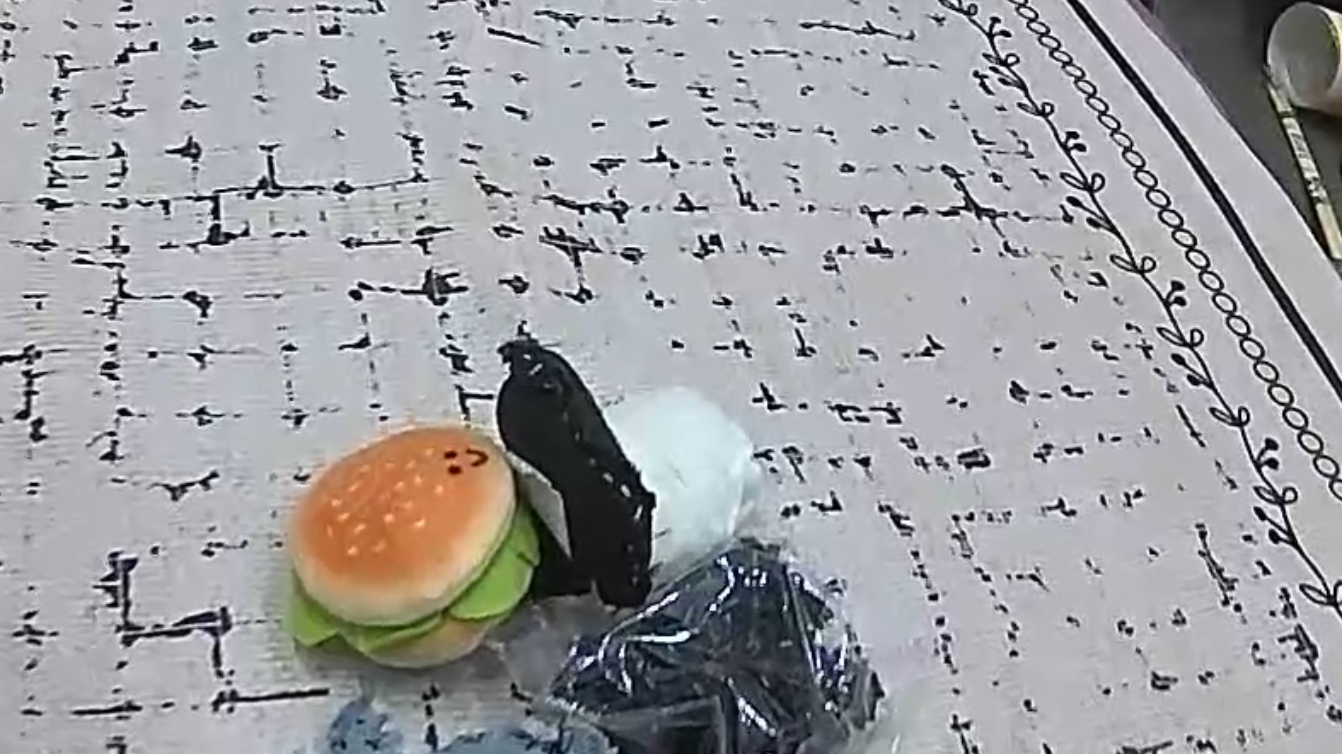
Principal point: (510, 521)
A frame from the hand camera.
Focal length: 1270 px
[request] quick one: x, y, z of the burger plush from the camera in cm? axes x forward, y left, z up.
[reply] (25.0, 1.4, -0.8)
